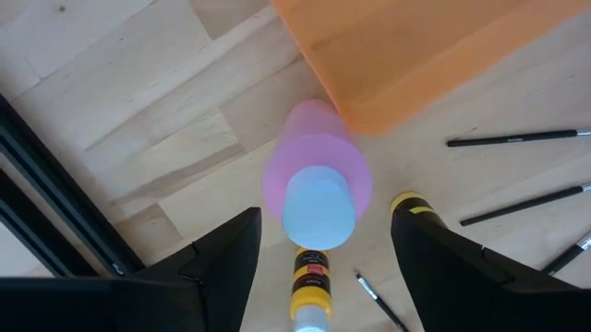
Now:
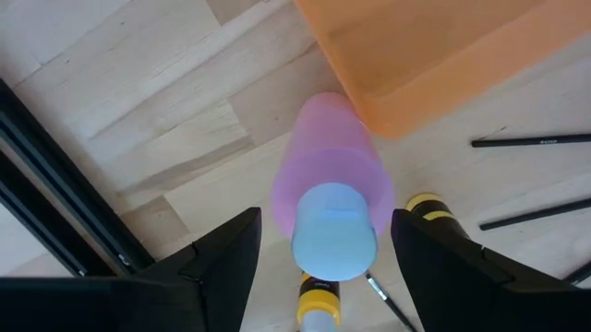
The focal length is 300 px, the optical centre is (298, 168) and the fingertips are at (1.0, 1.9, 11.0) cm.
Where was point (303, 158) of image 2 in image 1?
[290, 146]
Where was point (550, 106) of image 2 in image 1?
[515, 107]
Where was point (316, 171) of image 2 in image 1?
[303, 158]
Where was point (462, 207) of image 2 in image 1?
[442, 203]
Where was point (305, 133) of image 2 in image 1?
[292, 129]
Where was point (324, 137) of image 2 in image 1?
[309, 130]
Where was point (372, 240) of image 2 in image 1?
[352, 216]
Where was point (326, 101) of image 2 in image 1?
[311, 107]
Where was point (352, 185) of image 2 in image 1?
[335, 168]
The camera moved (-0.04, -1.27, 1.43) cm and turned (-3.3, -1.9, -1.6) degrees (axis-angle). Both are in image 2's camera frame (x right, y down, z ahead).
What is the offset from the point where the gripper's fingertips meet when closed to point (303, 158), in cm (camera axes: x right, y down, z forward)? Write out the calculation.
Same point in image 1: (290, 146)
Lens distortion: small
With the camera's turn undone = (290, 146) rotated by (3.3, 1.9, 1.6) degrees = (301, 128)
Parallax in y = 128 - 158 = -30 px
Pixels from centre = 128 - 168 = -40 px
Depth = (focal length × move down - pixels from centre × move ahead) / parallax = (300 × (-1.27) - (-40) × 1.43) / (-30) = (-381 - (-57.2)) / (-30) = -323.8 / (-30) = 10.8 cm
Right of the camera = (x - centre x) × depth / focal length = (303 - 298) × 10.8 / 300 = 0.2 cm
Down from the camera = (y - centre y) × depth / focal length = (158 - 168) × 10.8 / 300 = -0.4 cm
Offset = (right, down, depth) - fingertips = (0.2, -0.4, 10.8) - (1.0, 1.9, 11.0) = (-0.8, -2.3, -0.2) cm
Between the fingers? no
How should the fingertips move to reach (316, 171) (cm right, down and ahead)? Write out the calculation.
Same point in image 1: (303, 158)
Lens distortion: small
With the camera's turn undone = (303, 158) rotated by (3.3, 1.9, 1.6) degrees = (314, 141)
Parallax in y = 141 - 171 = -30 px
Pixels from centre = 141 - 168 = -27 px
Depth = (focal length × move down - pixels from centre × move ahead) / parallax = (300 × (-1.27) - (-27) × 1.43) / (-30) = (-381 - (-38.61)) / (-30) = -342.39 / (-30) = 11.4 cm
Right of the camera = (x - centre x) × depth / focal length = (316 - 298) × 11.4 / 300 = 0.7 cm
Down from the camera = (y - centre y) × depth / focal length = (171 - 168) × 11.4 / 300 = 0.1 cm
Offset = (right, down, depth) - fingertips = (0.7, 0.1, 11.4) - (1.0, 1.9, 11.0) = (-0.3, -1.8, 0.4) cm
Between the fingers? maybe
